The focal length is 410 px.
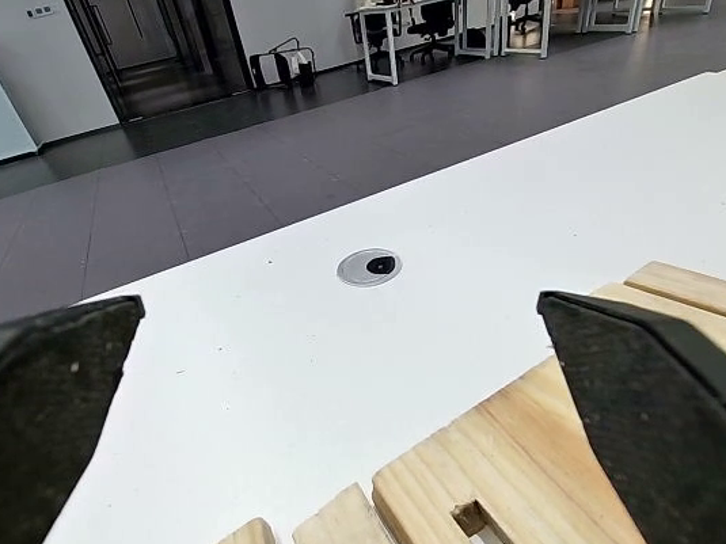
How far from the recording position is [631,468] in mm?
65

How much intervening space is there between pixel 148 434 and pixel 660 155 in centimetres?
59.6

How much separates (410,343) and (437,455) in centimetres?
11.5

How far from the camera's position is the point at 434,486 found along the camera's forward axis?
0.18 m

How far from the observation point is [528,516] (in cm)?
16.4

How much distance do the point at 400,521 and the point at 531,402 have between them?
90 millimetres

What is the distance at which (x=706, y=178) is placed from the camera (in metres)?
0.43

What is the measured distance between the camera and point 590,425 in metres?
0.08

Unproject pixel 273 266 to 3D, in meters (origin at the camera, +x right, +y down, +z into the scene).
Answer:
(-0.094, -0.005, 0.431)

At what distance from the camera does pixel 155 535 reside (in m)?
0.21

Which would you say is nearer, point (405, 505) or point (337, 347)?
point (405, 505)

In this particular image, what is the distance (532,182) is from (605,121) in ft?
0.74

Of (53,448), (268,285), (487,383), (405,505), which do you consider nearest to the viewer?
(53,448)

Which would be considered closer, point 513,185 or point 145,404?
point 145,404

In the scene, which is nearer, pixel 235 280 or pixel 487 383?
pixel 487 383

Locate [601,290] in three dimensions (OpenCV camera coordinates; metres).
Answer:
(0.169, 0.014, 0.290)

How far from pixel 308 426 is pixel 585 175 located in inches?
16.90

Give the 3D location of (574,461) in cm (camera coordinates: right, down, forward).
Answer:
(9.6, 8.6, 18.1)

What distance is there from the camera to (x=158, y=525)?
21.4 centimetres

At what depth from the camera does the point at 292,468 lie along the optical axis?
0.23 meters

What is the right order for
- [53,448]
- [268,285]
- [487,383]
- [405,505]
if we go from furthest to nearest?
[268,285], [487,383], [405,505], [53,448]

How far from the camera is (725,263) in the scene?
1.040 feet

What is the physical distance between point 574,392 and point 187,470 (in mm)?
237
